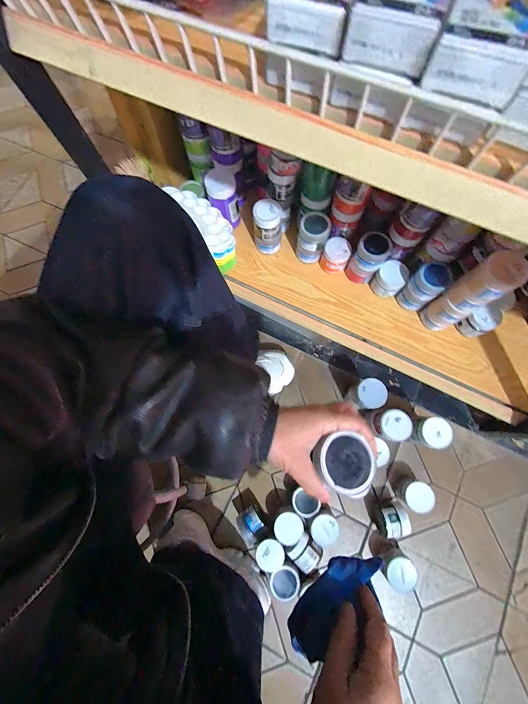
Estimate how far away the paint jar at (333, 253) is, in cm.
59.1
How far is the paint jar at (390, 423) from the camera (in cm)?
58.1
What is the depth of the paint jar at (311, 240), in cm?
57.6
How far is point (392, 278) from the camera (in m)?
0.55
